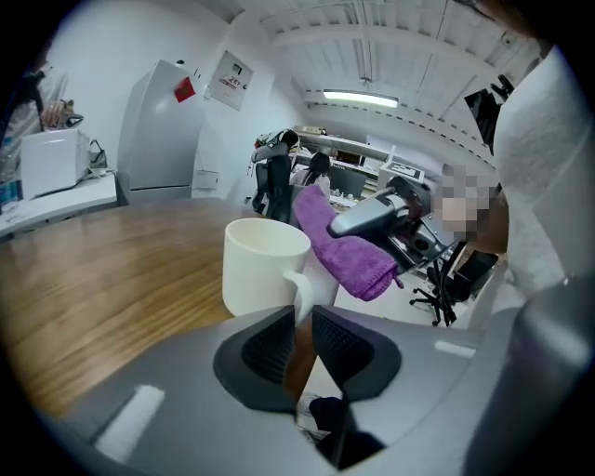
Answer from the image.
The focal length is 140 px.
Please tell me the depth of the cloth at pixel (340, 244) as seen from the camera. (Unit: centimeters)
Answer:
About 14.1cm from the camera.
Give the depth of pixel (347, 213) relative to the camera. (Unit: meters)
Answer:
Around 0.150m.
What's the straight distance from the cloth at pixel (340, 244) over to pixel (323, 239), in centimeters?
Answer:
That's roughly 2.1cm.
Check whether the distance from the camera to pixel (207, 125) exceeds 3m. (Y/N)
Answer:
N.
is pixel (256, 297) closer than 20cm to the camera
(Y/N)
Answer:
Y.
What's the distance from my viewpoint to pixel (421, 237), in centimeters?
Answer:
Roughly 14.1cm from the viewpoint.
